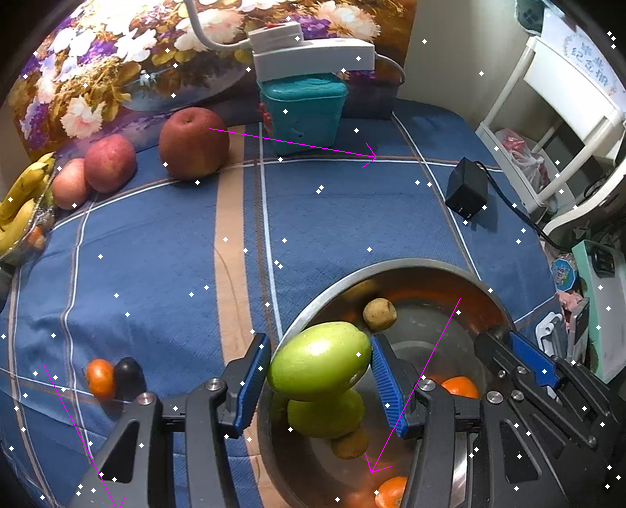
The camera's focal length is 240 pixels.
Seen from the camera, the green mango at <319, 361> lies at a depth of 9.8 centimetres.
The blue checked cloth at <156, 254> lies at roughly 18.7 centimetres from the camera.
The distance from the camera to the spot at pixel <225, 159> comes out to 23.4 centimetres.
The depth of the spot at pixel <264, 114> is 21.2 centimetres.
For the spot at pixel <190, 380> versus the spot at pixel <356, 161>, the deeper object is the spot at pixel <356, 161>.
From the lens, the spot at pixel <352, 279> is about 16.6 centimetres away.
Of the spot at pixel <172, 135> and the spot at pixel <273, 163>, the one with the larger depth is the spot at pixel <273, 163>.
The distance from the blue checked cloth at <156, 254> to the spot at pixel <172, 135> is 11.6 centimetres.
